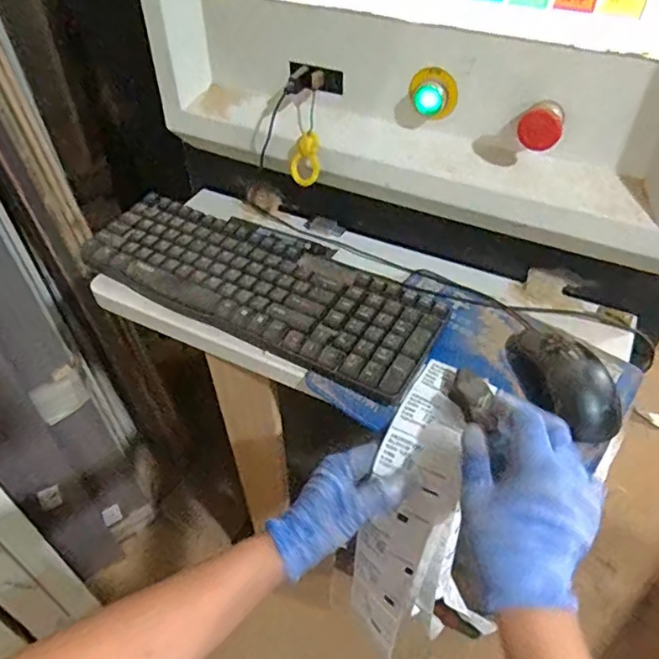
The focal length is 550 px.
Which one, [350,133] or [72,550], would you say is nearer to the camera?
[350,133]

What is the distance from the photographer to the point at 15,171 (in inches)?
48.52

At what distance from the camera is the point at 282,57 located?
53.3 cm

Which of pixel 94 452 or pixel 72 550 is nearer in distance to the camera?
pixel 94 452

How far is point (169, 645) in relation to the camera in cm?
38.1

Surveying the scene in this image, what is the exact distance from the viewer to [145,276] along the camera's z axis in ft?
1.85

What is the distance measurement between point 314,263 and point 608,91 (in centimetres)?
29.7

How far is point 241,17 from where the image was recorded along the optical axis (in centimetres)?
53.4

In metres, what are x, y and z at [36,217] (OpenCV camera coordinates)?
(-0.702, -0.269, 1.324)

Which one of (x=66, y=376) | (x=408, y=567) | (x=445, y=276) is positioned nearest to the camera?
(x=408, y=567)

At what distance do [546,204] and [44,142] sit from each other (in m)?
1.14

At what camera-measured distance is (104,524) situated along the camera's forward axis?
1.45 meters

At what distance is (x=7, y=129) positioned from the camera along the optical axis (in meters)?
1.15

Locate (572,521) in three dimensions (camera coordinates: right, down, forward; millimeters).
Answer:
(155, 122, 351)

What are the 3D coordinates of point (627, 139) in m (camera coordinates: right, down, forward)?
(0.241, -0.153, 0.447)

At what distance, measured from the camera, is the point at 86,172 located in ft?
5.02

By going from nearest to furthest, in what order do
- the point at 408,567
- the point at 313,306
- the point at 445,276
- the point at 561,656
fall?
the point at 561,656
the point at 408,567
the point at 313,306
the point at 445,276

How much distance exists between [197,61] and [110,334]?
115.1 cm

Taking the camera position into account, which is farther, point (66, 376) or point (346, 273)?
point (66, 376)

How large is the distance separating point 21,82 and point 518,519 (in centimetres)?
122.8

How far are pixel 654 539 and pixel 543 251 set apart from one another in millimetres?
1197

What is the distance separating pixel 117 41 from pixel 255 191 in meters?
0.97

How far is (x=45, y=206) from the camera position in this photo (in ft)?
4.25
